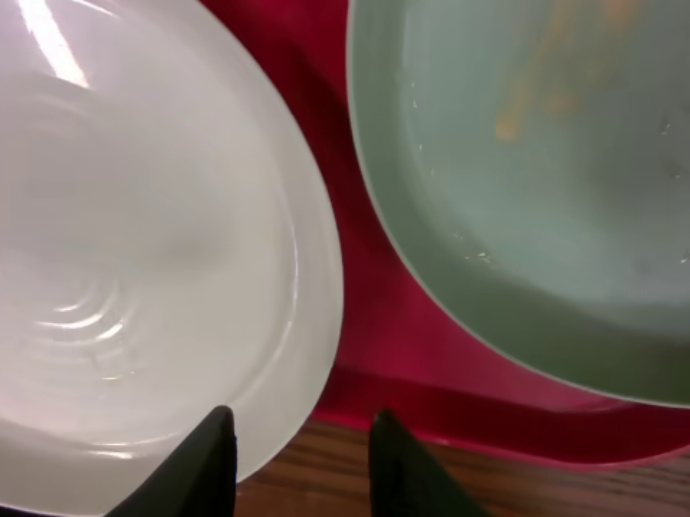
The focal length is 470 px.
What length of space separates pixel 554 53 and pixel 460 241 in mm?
52

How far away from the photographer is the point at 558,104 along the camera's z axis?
0.398 feet

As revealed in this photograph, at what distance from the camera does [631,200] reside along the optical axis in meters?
0.134

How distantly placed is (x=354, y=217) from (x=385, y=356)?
5.8 centimetres

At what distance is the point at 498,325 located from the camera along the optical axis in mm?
140

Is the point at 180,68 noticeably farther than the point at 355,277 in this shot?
No

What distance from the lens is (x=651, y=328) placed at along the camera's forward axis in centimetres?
14.9

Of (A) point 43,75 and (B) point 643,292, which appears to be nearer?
(A) point 43,75

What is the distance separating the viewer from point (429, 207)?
0.131 metres

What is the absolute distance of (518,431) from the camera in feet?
0.608

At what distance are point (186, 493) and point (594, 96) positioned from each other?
125 millimetres

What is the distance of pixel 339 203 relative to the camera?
141 millimetres

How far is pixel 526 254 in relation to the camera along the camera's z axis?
14.2 centimetres

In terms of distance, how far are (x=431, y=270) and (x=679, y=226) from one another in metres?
0.069

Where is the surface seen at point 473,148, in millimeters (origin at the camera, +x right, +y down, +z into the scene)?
(34, -29, 127)

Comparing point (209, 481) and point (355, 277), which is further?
point (355, 277)

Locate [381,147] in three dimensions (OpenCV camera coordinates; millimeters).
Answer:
(9, -28, 118)
